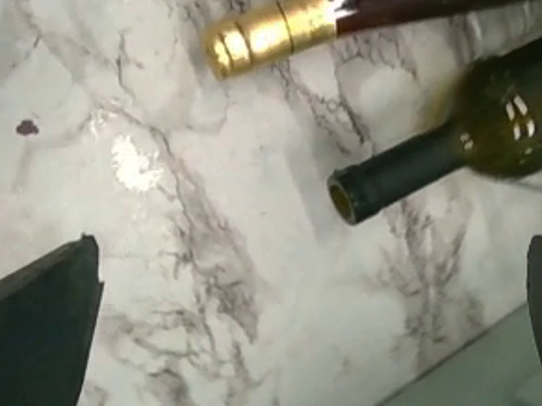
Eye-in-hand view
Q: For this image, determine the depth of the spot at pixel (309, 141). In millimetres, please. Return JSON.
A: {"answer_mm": 411}
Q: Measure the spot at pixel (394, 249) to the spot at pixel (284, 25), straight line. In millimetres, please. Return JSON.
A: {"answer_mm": 168}
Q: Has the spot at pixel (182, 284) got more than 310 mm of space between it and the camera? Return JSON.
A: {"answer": true}
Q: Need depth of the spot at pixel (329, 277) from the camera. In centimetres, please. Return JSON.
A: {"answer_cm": 43.6}
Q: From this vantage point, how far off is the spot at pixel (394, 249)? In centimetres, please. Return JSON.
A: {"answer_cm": 45.1}
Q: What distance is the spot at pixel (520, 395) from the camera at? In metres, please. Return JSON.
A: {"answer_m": 0.397}
